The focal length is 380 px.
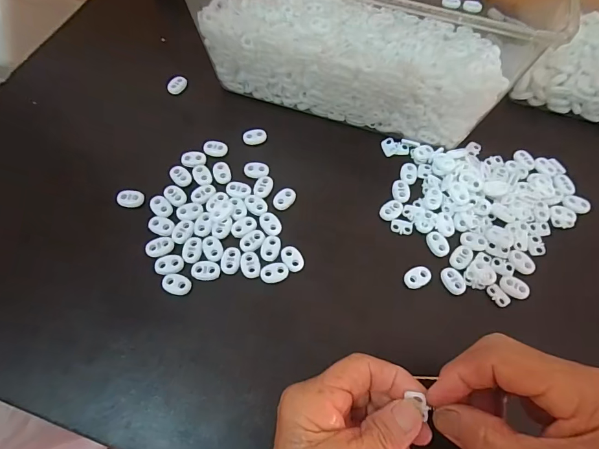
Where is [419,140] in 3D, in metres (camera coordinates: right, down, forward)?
(0.115, -0.081, 0.362)

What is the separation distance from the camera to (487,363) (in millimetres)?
186

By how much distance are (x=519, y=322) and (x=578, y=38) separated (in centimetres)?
32.3

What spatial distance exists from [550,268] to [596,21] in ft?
1.057

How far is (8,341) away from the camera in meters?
0.282

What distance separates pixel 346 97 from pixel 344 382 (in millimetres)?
249

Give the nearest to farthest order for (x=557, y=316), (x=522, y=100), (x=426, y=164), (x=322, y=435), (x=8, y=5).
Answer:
(x=322, y=435) < (x=557, y=316) < (x=426, y=164) < (x=522, y=100) < (x=8, y=5)

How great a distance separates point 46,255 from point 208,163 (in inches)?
6.19

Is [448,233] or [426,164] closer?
[448,233]

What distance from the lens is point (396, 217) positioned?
33.3cm

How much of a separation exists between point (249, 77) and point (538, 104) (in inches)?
11.74

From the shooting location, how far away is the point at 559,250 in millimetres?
322

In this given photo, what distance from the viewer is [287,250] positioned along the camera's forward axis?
1.028 feet

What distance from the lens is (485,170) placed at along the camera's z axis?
1.156ft

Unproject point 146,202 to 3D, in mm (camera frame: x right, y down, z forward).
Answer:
(-135, -20, 332)

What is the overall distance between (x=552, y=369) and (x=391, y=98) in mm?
239

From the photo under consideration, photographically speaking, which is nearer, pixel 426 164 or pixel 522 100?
pixel 426 164

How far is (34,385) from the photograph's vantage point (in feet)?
0.861

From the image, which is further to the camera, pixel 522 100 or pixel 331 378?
pixel 522 100

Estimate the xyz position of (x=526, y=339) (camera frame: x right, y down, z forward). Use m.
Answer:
(0.170, 0.086, 0.283)

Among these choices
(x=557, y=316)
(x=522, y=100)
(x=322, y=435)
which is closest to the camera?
(x=322, y=435)

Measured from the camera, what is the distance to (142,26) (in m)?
0.440

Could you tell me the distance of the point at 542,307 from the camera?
29.5cm
